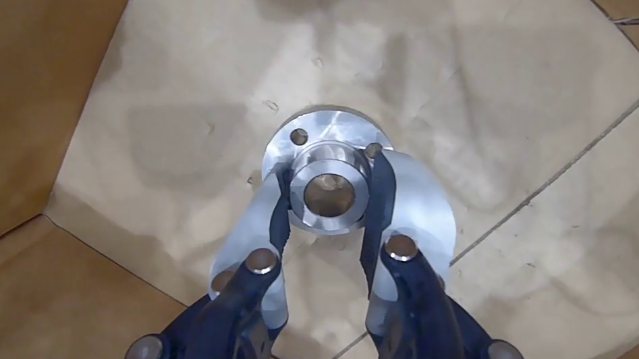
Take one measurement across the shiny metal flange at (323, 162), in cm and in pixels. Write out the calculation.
Actual size ≈ 5.2 cm
Endpoints: (298, 226), (344, 110)
Apparent size = √((344 − 298)² + (226 − 110)²) = 125 px
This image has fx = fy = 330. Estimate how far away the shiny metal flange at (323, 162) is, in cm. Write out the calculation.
Distance = focal length × actual size / apparent size = 330 × 5.2 / 125 = 13.7 cm
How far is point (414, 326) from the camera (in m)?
0.068
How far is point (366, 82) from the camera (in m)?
0.131
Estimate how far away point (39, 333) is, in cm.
13.5
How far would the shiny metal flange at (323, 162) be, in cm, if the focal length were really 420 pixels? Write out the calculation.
Distance = focal length × actual size / apparent size = 420 × 5.2 / 125 = 17.5 cm
